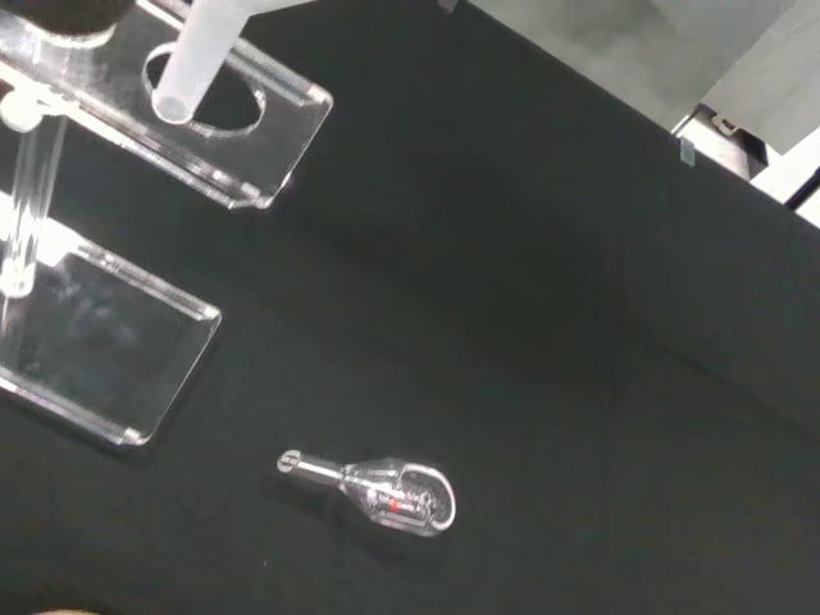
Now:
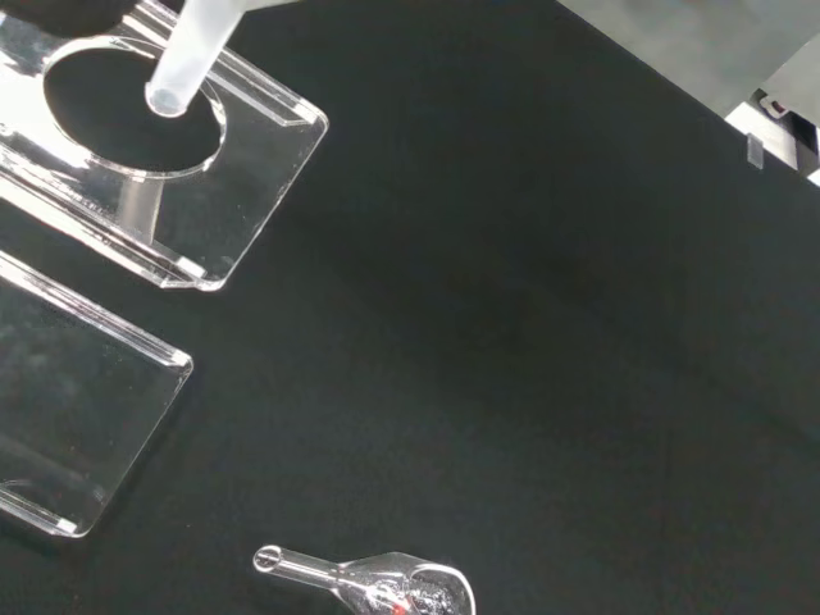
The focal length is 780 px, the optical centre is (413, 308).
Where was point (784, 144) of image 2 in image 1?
[736, 158]
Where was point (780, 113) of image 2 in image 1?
[731, 130]
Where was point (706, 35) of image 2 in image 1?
[648, 57]
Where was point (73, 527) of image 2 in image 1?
[138, 433]
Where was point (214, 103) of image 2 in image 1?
[254, 89]
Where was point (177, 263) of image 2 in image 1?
[241, 187]
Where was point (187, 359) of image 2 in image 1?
[216, 313]
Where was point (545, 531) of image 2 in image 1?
[511, 451]
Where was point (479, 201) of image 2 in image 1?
[447, 193]
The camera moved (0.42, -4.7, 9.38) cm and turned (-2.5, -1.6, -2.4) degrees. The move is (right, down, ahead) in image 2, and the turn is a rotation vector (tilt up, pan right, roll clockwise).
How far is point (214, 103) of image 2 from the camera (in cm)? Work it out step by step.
Same point in image 1: (254, 89)
Lens distortion: small
Corrected for the turn = (254, 89) rotated by (2.5, 1.6, 2.4) degrees = (285, 47)
Disparity in x = 285 - 214 = 71 px
Pixels from centre = 285 - 413 = -128 px
Depth = (focal length * move right - pixels from centre * move ahead) / disparity = (780 * 0.42 - (-128) * 9.38) / 71 = (327.6 - (-1200.64)) / 71 = 1528.24 / 71 = 21.5 cm
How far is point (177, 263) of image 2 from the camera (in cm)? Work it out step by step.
Same point in image 1: (241, 187)
Lens distortion: small
Corrected for the turn = (241, 187) rotated by (2.5, 1.6, 2.4) degrees = (268, 146)
Disparity in y = 146 - 263 = -117 px
Pixels from centre = 146 - 308 = -162 px
Depth = (focal length * move down - pixels from centre * move ahead) / disparity = (780 * (-4.7) - (-162) * 9.38) / (-117) = (-3666 - (-1519.56)) / (-117) = -2146.44 / (-117) = 18.3 cm
